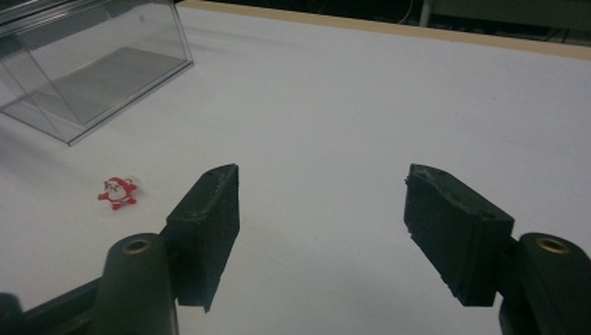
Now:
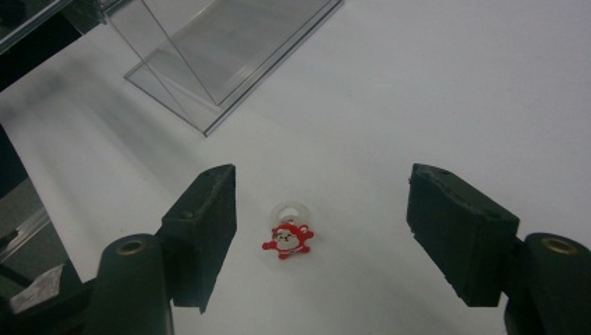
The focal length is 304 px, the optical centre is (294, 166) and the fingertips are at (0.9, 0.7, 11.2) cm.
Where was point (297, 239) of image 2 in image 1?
[124, 190]
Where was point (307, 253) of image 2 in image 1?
[133, 204]
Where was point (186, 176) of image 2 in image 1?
[46, 172]
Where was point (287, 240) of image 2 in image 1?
[116, 191]
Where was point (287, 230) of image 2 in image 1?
[115, 182]
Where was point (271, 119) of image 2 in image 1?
[125, 132]
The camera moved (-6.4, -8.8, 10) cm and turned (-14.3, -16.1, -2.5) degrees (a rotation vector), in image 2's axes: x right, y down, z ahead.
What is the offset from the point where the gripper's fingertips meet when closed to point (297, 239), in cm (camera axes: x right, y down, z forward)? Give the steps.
Match in image 1: (124, 190)
Lens distortion: small
Corrected for the turn = (124, 190) rotated by (14.3, 16.1, 2.5) degrees = (223, 110)
Shift in y = 110 - 239 = -129 px
Pixels from centre = 110 - 166 = -56 px
Depth = (focal length * move down - pixels from centre * move ahead) / shift = (304 * (-8.8) - (-56) * 10) / (-129) = (-2675.2 - (-560)) / (-129) = -2115.2 / (-129) = 16.4 cm
Right of the camera = (x - centre x) * depth / focal length = (297 - 294) * 16.4 / 304 = 0.2 cm
Down from the camera = (y - centre y) * depth / focal length = (239 - 166) * 16.4 / 304 = 3.9 cm
Offset = (right, down, depth) - fingertips = (0.2, 3.9, 16.4) - (0.9, 0.7, 11.2) = (-0.7, 3.2, 5.2) cm
Between the fingers? no
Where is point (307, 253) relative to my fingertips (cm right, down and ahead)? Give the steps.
Match in image 1: (133, 204)
Lens distortion: small
Corrected for the turn = (133, 204) rotated by (14.3, 16.1, 2.5) degrees = (231, 123)
Shift in y = 123 - 253 = -130 px
Pixels from centre = 123 - 166 = -43 px
Depth = (focal length * move down - pixels from centre * move ahead) / shift = (304 * (-8.8) - (-43) * 10) / (-130) = (-2675.2 - (-430)) / (-130) = -2245.2 / (-130) = 17.3 cm
Right of the camera = (x - centre x) * depth / focal length = (307 - 294) * 17.3 / 304 = 0.7 cm
Down from the camera = (y - centre y) * depth / focal length = (253 - 166) * 17.3 / 304 = 5.0 cm
Offset = (right, down, depth) - fingertips = (0.7, 5.0, 17.3) - (0.9, 0.7, 11.2) = (-0.2, 4.3, 6.1) cm
Between the fingers? no
